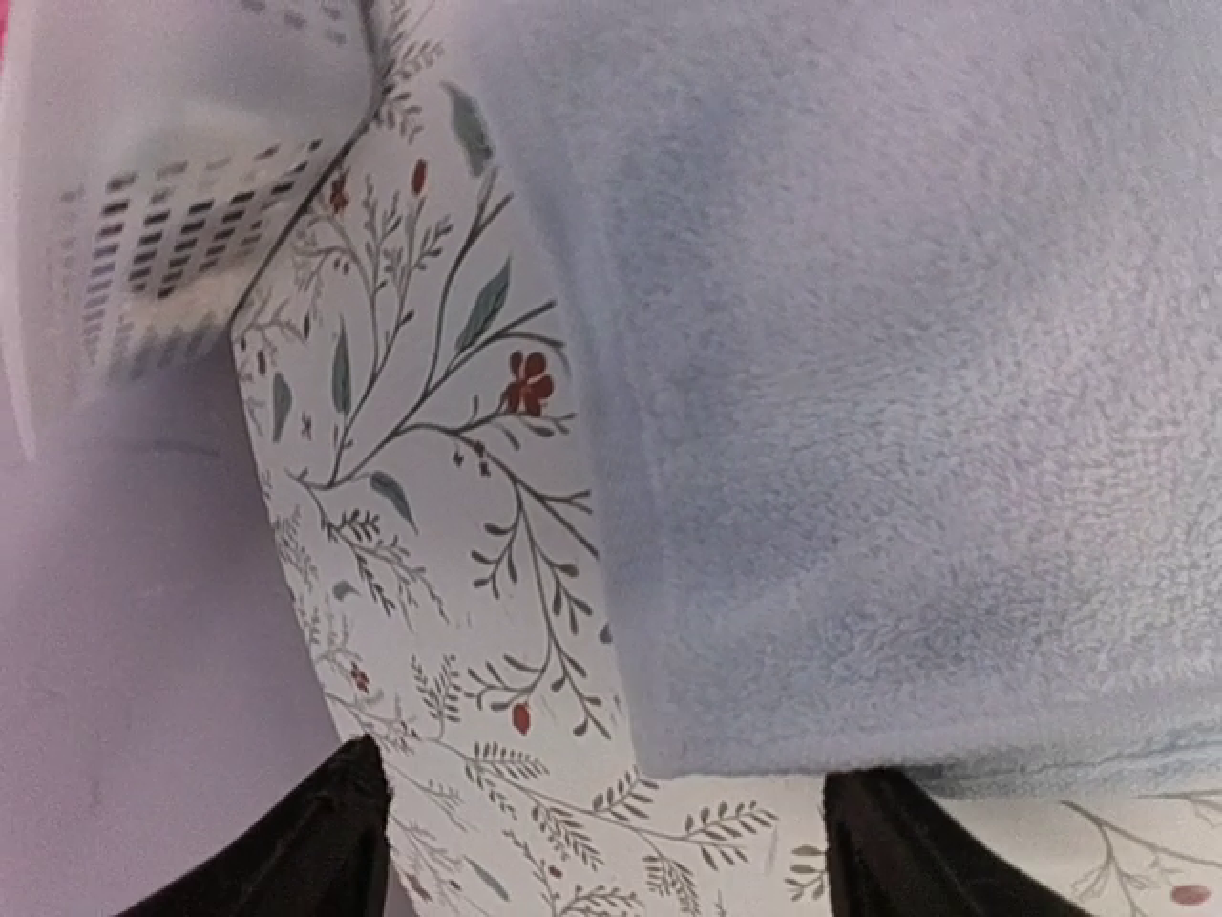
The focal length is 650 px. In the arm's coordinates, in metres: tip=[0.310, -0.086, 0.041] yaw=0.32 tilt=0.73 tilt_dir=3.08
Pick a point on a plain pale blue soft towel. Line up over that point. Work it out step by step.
Plain pale blue soft towel: at (884, 249)
Where the gripper would land: (688, 715)
Error right in the image: about 0.028 m
Error up in the image: about 0.080 m
Image right, in the arm's axes = (cos(yaw), sin(yaw)) = (cos(0.32), sin(0.32)) = (0.949, 0.315)
Image up, in the arm's axes = (-sin(yaw), cos(yaw)) = (-0.315, 0.949)
Move = error right * image right + error up * image up = 0.028 * (0.949, 0.315) + 0.080 * (-0.315, 0.949) = (0.001, 0.085) m
Target = tip + move = (0.310, -0.086) + (0.001, 0.085) = (0.311, -0.001) m
Length of the move = sqrt(0.001^2 + 0.085^2) = 0.085 m
Lined up before the move (within 0.02 m)? 0.085 >= 0.02, so no
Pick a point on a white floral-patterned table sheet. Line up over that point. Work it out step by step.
White floral-patterned table sheet: at (405, 358)
Where the gripper would land: (688, 715)
Error right in the image: about -0.104 m
Error up in the image: about 0.061 m
Image right, in the arm's axes = (cos(yaw), sin(yaw)) = (cos(0.32), sin(0.32)) = (0.949, 0.315)
Image up, in the arm's axes = (-sin(yaw), cos(yaw)) = (-0.315, 0.949)
Move = error right * image right + error up * image up = -0.104 * (0.949, 0.315) + 0.061 * (-0.315, 0.949) = (-0.118, 0.025) m
Target = tip + move = (0.310, -0.086) + (-0.118, 0.025) = (0.192, -0.061) m
Length of the move = sqrt((-0.118)^2 + 0.025^2) = 0.121 m
Lined up before the move (within 0.02 m)? 0.121 >= 0.02, so no
